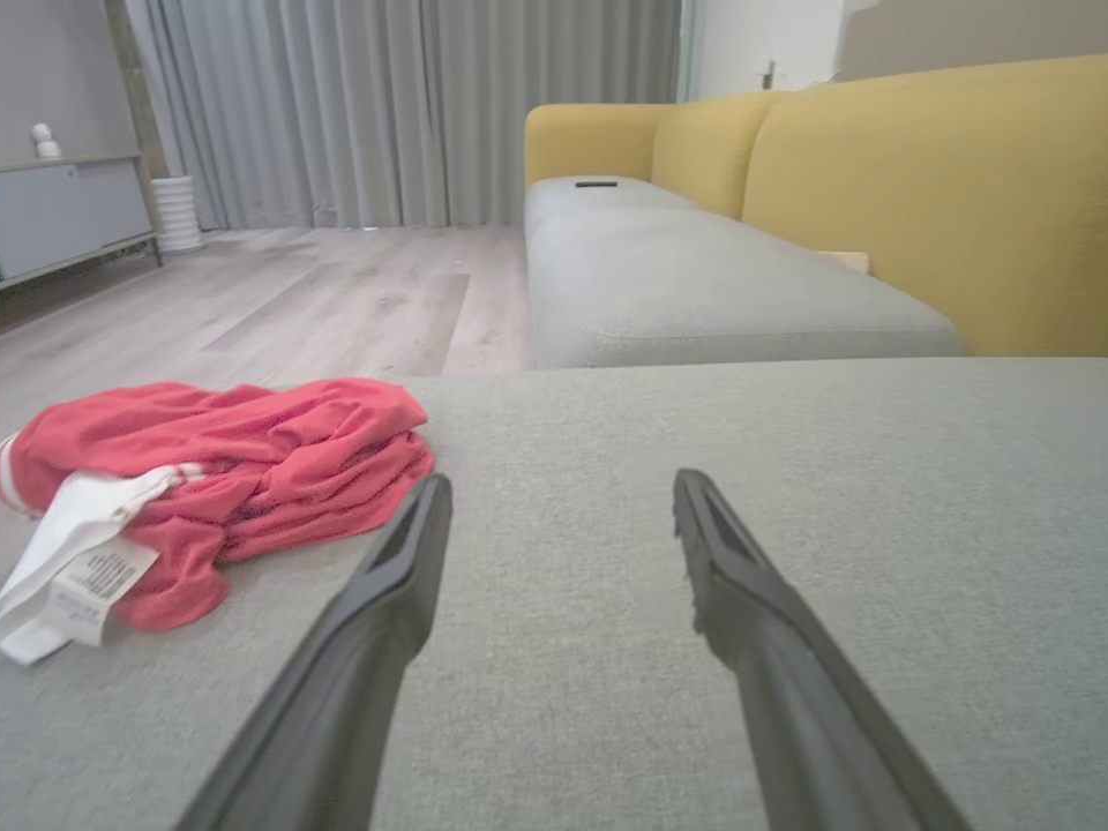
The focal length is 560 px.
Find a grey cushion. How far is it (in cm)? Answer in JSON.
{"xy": [665, 286], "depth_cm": 81.6}
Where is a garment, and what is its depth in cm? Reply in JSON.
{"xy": [311, 454], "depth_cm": 28.7}
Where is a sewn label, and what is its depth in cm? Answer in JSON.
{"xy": [105, 569], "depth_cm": 23.9}
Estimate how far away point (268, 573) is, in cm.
27.7
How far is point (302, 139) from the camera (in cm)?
342.3
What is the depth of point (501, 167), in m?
3.596
